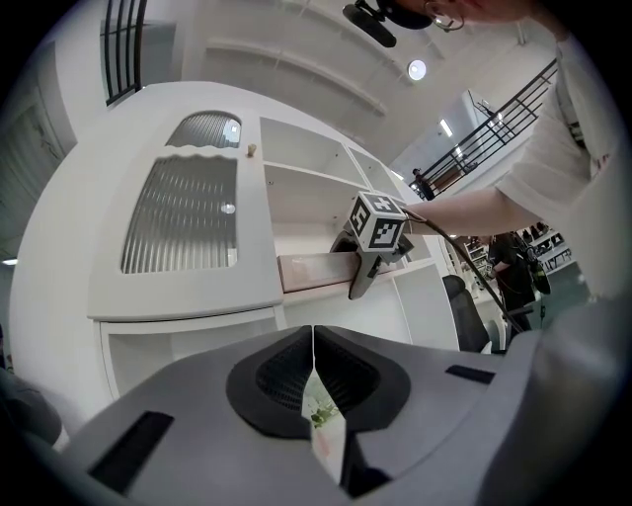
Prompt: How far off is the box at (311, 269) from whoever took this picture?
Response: Close to 0.247 metres.

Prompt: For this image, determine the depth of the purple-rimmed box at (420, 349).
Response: I can't see the purple-rimmed box here.

